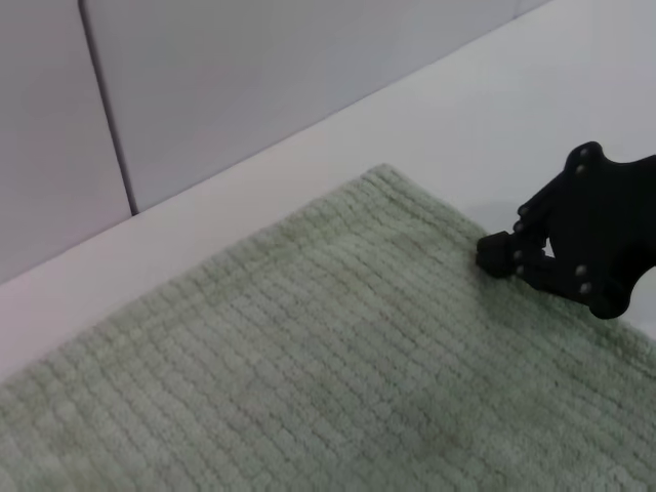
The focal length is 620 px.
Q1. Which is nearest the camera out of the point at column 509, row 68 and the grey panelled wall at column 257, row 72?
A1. The grey panelled wall at column 257, row 72.

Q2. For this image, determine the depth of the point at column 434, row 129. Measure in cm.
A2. Around 44.3cm.

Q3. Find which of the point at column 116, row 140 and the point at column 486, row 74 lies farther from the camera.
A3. The point at column 486, row 74.

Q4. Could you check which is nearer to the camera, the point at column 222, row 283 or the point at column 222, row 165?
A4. The point at column 222, row 283.

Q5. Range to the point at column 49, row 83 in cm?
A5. Around 30.1cm.

